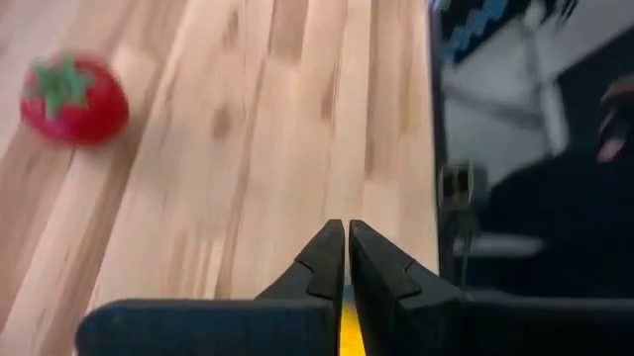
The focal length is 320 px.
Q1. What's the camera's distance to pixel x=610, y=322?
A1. 1.4 in.

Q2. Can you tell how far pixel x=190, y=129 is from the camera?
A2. 11.9 in.

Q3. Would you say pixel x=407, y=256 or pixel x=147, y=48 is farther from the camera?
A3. Pixel x=147, y=48.

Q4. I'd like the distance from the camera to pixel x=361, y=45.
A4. 16.3 in.

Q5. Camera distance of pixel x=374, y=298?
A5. 2.8 in.

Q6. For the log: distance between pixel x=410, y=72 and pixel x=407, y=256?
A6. 15.8 in.

